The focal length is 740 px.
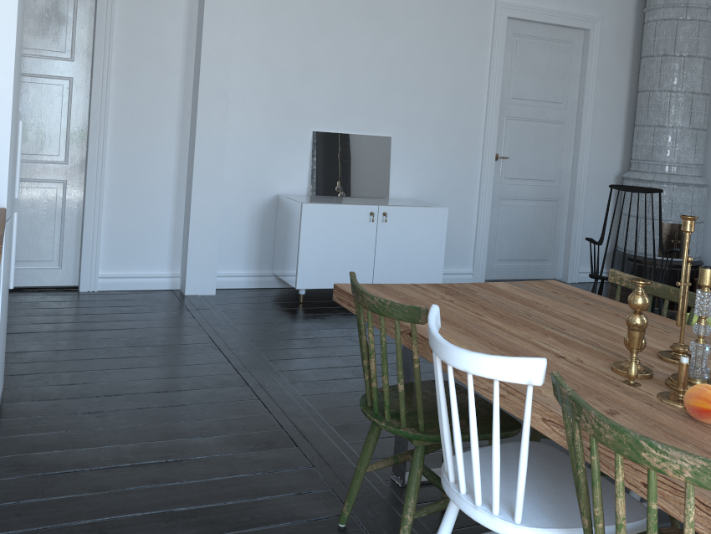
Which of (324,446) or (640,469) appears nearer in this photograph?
(640,469)

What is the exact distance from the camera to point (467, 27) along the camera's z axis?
19.9 feet

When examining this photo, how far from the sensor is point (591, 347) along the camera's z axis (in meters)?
2.22

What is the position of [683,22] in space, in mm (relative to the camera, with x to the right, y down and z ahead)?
(2882, -2135, 6310)

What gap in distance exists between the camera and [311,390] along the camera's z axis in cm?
372

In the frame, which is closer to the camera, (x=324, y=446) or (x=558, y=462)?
(x=558, y=462)

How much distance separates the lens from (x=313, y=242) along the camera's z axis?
208 inches

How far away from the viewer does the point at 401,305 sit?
2088 mm

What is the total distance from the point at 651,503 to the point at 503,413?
1072 mm

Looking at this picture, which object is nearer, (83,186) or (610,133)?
(83,186)

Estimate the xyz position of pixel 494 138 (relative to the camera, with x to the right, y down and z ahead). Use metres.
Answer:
(1.22, -1.12, 6.37)

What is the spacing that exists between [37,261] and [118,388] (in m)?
2.03

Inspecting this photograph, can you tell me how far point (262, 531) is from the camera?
247 cm

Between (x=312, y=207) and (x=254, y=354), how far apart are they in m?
1.40

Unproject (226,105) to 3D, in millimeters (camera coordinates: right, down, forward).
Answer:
(-928, -1149, 5164)

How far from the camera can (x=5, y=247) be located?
2.93 metres

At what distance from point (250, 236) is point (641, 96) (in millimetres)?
3812

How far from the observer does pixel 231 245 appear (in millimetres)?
5607

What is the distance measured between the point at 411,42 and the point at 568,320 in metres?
3.93

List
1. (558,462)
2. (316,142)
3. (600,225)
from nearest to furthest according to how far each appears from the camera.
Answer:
1. (558,462)
2. (316,142)
3. (600,225)

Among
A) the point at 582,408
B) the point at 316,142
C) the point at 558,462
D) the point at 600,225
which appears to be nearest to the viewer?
the point at 582,408

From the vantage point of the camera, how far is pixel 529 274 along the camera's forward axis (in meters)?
6.91

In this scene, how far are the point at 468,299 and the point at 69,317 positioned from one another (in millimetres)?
2853
